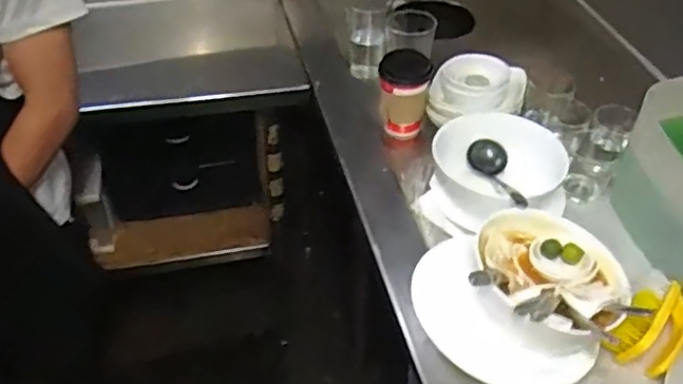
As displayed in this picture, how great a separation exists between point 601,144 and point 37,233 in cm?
118.3

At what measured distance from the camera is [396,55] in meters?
1.081

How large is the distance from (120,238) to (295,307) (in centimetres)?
55.1

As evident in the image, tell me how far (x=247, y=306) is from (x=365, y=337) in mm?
358

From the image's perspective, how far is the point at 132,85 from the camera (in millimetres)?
1386

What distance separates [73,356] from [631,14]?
5.489ft

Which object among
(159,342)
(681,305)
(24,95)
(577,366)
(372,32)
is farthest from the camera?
(159,342)

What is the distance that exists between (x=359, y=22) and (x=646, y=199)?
0.608 m

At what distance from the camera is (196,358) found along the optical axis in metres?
1.765

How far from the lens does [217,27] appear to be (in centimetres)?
188.5

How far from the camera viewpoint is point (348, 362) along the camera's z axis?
1.751 metres

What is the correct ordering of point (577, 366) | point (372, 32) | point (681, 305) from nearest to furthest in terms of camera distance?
point (577, 366)
point (681, 305)
point (372, 32)

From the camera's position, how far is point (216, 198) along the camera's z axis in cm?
162.3

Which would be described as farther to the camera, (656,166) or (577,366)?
(656,166)

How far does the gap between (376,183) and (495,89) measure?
283 mm

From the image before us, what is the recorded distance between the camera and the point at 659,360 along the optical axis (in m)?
0.758

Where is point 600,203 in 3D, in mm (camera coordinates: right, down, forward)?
(408, 17, 991)

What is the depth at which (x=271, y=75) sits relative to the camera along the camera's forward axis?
1.659 meters

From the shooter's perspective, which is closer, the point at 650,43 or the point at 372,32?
the point at 372,32

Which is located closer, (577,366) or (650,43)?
(577,366)

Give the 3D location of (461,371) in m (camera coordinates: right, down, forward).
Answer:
(0.139, 0.208, 0.726)

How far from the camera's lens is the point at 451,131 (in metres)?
0.947

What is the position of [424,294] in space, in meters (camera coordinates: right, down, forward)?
(0.104, 0.129, 0.787)
